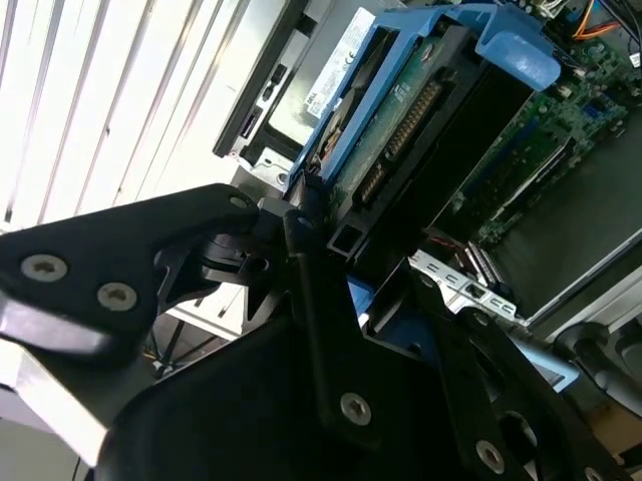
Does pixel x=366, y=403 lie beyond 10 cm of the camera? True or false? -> false
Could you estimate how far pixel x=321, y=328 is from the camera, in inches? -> 3.1 in
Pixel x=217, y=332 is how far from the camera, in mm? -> 640 mm
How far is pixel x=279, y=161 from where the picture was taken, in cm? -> 30.4 cm
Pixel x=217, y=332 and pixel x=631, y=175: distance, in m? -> 0.573 m
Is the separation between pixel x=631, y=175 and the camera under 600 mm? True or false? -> true
